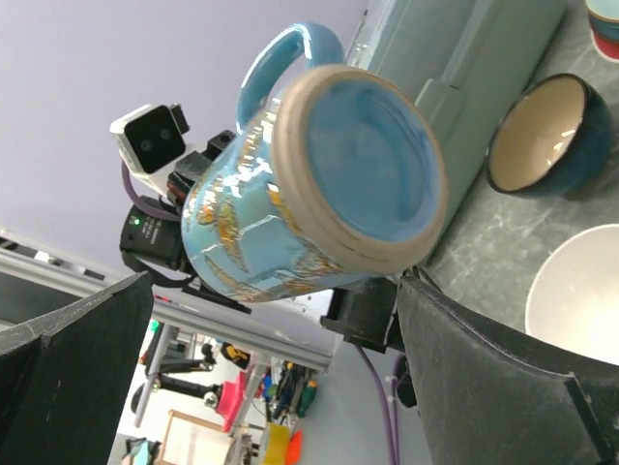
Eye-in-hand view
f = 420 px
Vertical direction in the photo, the white bowl at pixel <610, 293> to the mug: up.
the depth move for the white bowl at pixel <610, 293> to reach the mug, relative to the camera, is closer
Moving the white bowl at pixel <610, 293> over to the mug requires a horizontal shift in the frame to the left.
